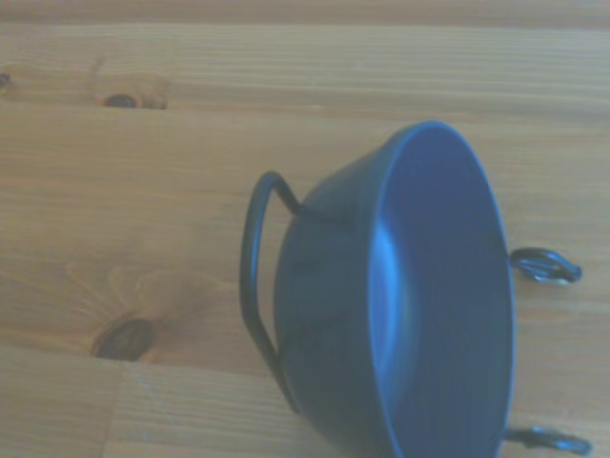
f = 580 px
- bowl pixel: (410, 305)
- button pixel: Not in view.
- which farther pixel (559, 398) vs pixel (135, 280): Pixel (135, 280).
